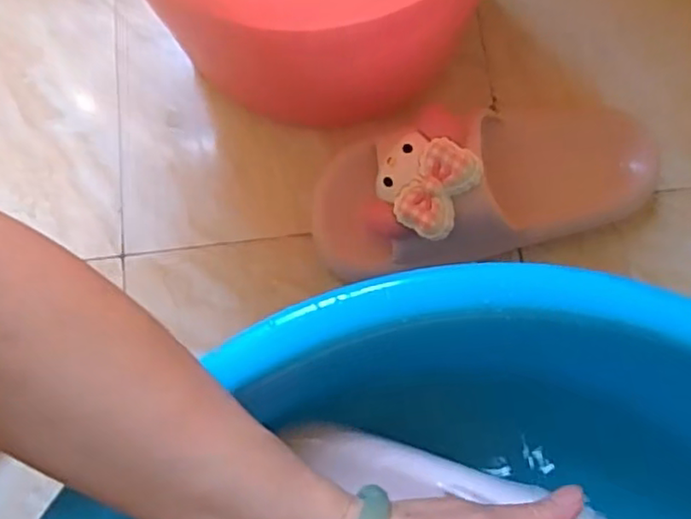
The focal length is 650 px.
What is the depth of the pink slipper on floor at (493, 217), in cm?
45.3
